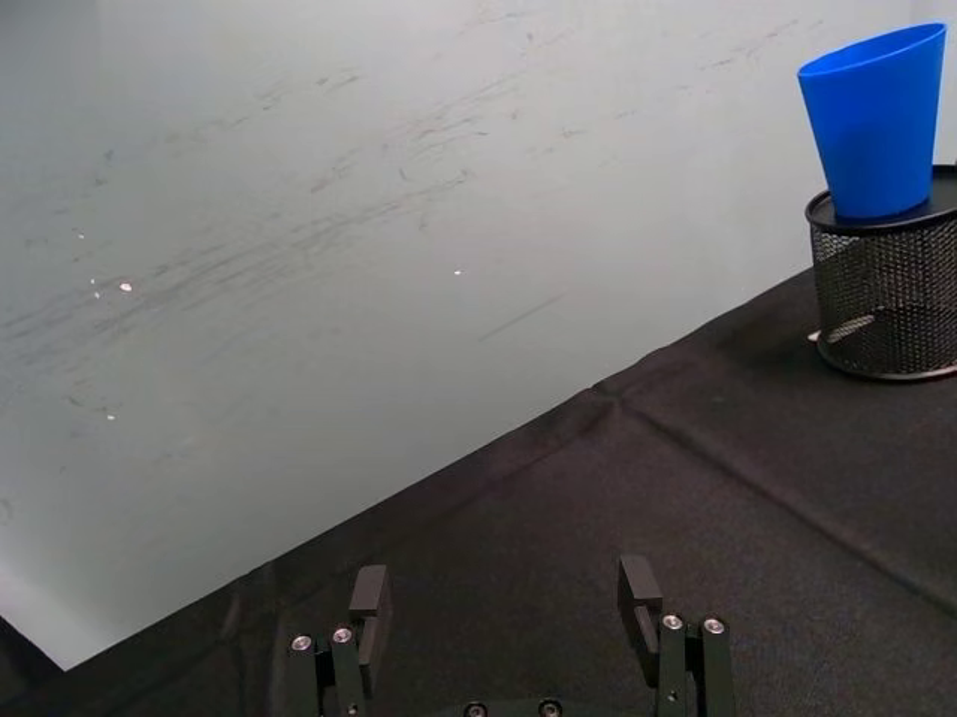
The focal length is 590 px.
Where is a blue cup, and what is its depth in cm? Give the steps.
Position in the image: (875, 127)
Edges: (867, 39), (914, 207)
Apparent size = sqrt((914 - 867)^2 + (207 - 39)^2) = 174 px
True size ≈ 9.2 cm
Depth = focal length * true size / apparent size = 590 * 9.2 / 174 = 31.2 cm
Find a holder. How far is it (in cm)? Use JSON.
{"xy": [890, 292], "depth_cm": 31.4}
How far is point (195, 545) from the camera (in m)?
0.689
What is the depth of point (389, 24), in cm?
60.0
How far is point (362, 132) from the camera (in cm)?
62.1
